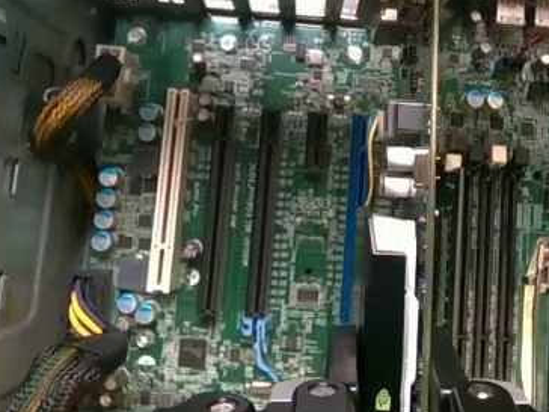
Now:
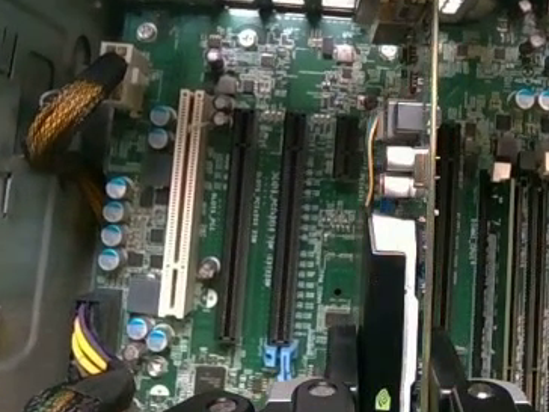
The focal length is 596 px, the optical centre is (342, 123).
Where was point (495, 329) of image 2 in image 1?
[447, 301]
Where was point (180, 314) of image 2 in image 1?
[166, 290]
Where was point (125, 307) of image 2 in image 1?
[116, 284]
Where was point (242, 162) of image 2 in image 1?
[223, 154]
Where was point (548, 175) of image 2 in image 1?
[495, 166]
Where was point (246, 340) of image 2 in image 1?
[226, 314]
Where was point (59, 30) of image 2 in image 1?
[60, 34]
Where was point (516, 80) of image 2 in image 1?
[468, 82]
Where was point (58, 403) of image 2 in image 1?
[62, 357]
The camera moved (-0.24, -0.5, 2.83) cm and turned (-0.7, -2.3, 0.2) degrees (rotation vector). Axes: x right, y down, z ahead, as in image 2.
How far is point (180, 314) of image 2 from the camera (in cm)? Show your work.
Match in image 1: (166, 290)
Lens distortion: small
With the camera's turn undone = (166, 290) rotated by (0.7, 2.3, -0.2) degrees = (193, 281)
Shift in y = 281 - 314 = -33 px
Pixels from centre = 281 - 123 = 158 px
Depth = (focal length × move down - pixels from centre × move ahead) / shift = (596 × (-0.5) - 158 × 2.83) / (-33) = (-298 - 447.14) / (-33) = -745.14 / (-33) = 22.6 cm
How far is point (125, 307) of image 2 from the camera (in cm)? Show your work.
Match in image 1: (116, 284)
Lens distortion: small
With the camera's turn undone = (116, 284) rotated by (0.7, 2.3, -0.2) degrees = (144, 275)
Shift in y = 275 - 307 = -32 px
Pixels from centre = 275 - 123 = 152 px
Depth = (focal length × move down - pixels from centre × move ahead) / shift = (596 × (-0.5) - 152 × 2.83) / (-32) = (-298 - 430.16) / (-32) = -728.16 / (-32) = 22.8 cm
